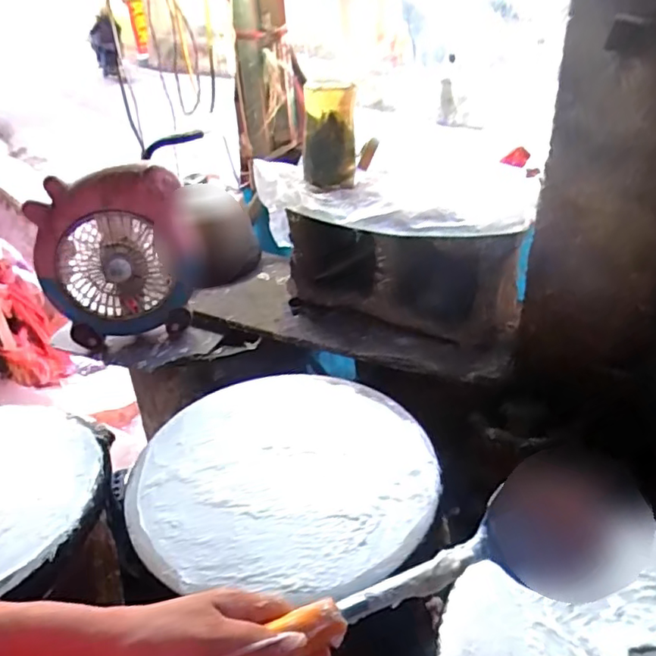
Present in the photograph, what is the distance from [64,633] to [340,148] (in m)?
0.765

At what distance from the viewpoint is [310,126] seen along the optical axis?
0.964m

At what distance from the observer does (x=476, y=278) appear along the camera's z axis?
87.6 centimetres

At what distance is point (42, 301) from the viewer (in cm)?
246.7

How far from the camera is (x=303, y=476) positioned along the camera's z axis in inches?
26.33

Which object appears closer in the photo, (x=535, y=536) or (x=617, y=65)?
(x=535, y=536)

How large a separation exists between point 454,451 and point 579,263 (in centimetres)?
45.5

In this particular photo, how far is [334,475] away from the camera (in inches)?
26.38

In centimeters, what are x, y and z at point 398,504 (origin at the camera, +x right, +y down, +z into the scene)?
(8.0, 20.2, 63.9)

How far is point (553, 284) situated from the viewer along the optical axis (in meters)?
0.897

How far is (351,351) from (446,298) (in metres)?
0.178

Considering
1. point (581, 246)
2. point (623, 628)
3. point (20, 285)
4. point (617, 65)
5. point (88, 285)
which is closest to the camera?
point (623, 628)

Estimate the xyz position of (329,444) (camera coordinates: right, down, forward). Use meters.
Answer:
(0.002, 0.149, 0.711)

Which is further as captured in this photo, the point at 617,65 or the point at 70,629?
the point at 617,65

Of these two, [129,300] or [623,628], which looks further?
[129,300]

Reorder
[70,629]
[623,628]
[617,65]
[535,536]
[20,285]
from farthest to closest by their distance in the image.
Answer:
1. [20,285]
2. [617,65]
3. [623,628]
4. [535,536]
5. [70,629]

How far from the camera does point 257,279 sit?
1.162 meters

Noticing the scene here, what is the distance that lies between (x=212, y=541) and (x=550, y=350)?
61.6cm

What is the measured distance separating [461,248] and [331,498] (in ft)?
1.421

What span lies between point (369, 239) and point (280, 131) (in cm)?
50.2

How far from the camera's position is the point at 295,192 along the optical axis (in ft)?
3.020

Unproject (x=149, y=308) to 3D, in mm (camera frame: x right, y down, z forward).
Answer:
(-316, -34, 986)

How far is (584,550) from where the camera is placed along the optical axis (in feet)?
1.474
